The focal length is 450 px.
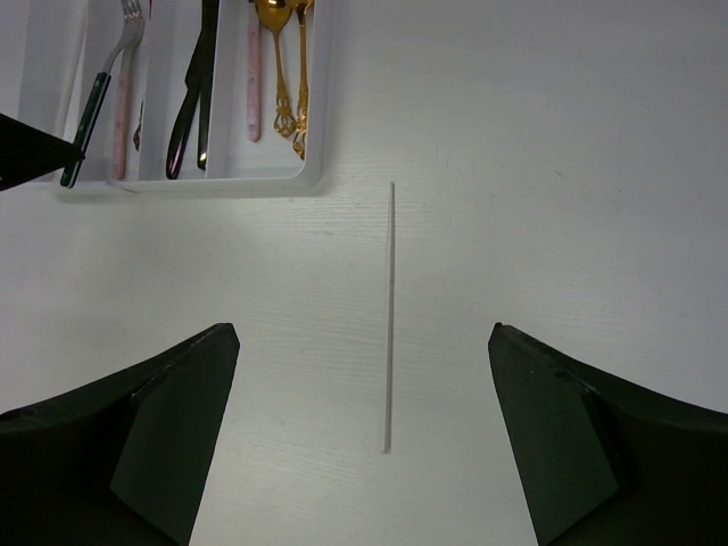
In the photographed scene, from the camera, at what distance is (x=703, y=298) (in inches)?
12.64

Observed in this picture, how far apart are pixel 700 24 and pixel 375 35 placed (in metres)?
0.26

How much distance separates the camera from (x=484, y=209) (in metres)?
0.37

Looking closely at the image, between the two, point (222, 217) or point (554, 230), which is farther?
point (222, 217)

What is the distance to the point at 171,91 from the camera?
47.0 cm

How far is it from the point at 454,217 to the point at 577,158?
0.347 ft

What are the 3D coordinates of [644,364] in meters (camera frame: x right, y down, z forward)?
(0.211, 0.069, 0.329)

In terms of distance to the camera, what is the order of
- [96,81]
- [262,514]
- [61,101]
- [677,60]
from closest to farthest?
[677,60], [262,514], [96,81], [61,101]

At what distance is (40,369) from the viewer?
0.50 m

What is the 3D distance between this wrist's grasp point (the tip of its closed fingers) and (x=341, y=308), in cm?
25.4

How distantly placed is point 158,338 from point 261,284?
130 mm

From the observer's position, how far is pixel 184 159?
0.46 meters

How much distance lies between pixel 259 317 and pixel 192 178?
0.527 feet

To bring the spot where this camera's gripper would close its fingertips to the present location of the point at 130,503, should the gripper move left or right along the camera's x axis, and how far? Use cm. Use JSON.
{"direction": "left", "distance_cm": 4.4}

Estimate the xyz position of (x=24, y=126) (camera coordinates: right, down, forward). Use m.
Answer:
(-0.276, -0.119, 0.365)

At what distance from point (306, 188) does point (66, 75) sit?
345mm

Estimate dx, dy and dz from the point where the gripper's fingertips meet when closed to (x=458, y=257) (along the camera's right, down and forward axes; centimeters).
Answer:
(8.3, -3.2, 22.6)

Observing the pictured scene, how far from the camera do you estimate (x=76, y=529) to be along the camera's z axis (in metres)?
0.07

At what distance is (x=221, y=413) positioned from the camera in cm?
13.7

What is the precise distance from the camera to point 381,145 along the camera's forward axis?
401 mm

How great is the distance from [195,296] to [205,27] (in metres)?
0.28

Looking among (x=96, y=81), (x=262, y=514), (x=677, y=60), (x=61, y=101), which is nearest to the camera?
(x=677, y=60)

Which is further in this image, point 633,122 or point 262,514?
point 262,514

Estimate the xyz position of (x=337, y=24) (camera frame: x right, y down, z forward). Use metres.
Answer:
(-0.022, -0.234, 0.422)

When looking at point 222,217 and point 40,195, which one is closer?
point 222,217

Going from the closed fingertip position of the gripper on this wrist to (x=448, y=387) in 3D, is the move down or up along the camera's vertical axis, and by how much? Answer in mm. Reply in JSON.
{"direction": "down", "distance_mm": 75}

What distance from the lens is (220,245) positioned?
0.44 metres
